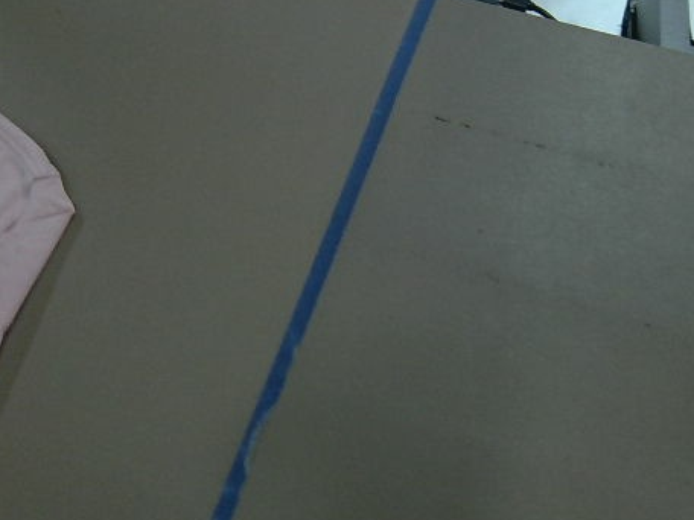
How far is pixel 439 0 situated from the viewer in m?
0.416

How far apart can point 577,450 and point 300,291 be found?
16.6 cm

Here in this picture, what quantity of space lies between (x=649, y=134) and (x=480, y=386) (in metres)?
0.169

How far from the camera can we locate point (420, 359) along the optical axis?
1.204ft

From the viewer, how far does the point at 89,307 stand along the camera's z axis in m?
0.399

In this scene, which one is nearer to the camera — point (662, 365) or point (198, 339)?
point (662, 365)

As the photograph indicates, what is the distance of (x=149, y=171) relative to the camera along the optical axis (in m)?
0.415

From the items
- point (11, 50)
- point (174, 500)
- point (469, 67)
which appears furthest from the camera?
point (11, 50)

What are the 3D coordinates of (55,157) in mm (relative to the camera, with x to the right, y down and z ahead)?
(-169, -60, 426)

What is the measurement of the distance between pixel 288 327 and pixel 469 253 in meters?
0.105

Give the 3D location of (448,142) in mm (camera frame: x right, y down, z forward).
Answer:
(57, -67, 394)

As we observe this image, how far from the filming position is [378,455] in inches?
14.10

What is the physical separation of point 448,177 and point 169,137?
0.163 m

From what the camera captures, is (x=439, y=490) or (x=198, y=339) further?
(x=198, y=339)

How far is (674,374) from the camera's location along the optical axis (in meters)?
0.347

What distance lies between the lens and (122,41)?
0.438m

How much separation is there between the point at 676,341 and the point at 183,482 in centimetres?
26.4

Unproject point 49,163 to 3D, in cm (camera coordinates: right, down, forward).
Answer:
(-17.1, -5.6, 42.1)

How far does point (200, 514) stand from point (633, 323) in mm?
243

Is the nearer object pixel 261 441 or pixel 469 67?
pixel 261 441

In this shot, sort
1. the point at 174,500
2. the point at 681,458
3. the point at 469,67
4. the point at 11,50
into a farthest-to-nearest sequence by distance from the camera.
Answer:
the point at 11,50 > the point at 469,67 > the point at 174,500 > the point at 681,458

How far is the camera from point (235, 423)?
37.2 cm

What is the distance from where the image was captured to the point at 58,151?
16.77 inches
